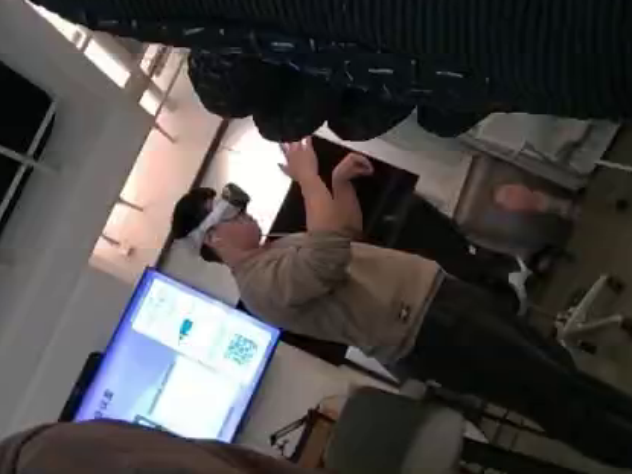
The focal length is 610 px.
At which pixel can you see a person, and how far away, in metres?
(335, 276), 1.370 metres

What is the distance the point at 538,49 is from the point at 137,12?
5.2 cm

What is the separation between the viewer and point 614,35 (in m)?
0.060

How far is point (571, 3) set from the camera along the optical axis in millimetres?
61

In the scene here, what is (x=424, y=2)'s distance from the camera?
0.066 m

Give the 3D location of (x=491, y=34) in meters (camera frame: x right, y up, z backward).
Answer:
(0.019, 0.022, -0.065)

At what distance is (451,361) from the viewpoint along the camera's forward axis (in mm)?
1391

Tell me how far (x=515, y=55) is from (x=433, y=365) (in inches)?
54.83

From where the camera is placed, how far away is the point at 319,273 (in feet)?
4.443

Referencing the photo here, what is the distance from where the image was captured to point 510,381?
1375mm

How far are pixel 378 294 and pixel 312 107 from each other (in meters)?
1.291

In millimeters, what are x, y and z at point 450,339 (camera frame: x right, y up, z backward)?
(293, -223, -1379)

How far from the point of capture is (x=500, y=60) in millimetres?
67

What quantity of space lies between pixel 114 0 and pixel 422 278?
1.374 m

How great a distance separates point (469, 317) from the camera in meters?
1.398
